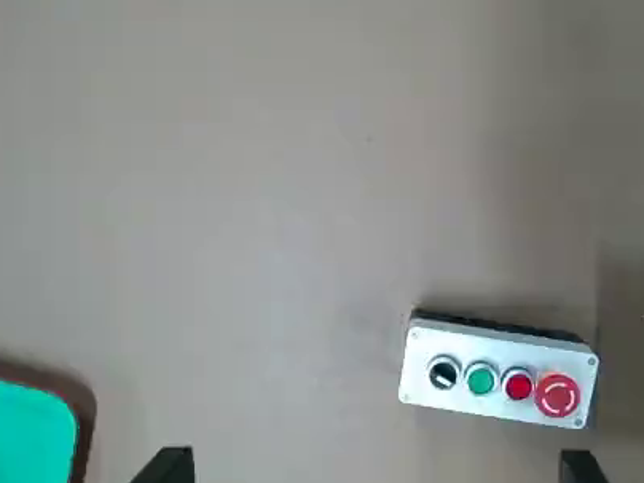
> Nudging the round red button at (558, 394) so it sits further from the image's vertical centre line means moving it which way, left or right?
right
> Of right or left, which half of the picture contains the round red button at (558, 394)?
right
